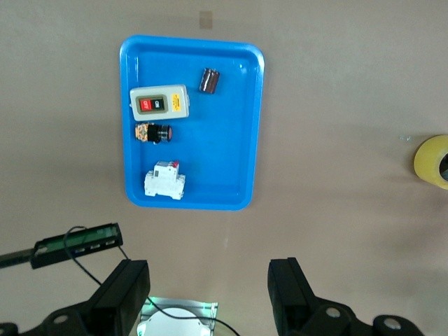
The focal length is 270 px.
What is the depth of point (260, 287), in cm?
68.5
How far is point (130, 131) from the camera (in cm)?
52.4
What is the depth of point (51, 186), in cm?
58.3
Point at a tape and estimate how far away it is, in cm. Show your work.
Location: (431, 155)
Endpoints: (430, 138), (430, 183)
Size in the image = 183 - 138 = 45 px
Real size ≈ 9.6 cm
Distance from the camera = focal length * real size / size in the image = 270 * 9.6 / 45 = 57.6 cm
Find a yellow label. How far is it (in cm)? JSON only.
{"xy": [175, 97], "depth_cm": 48.8}
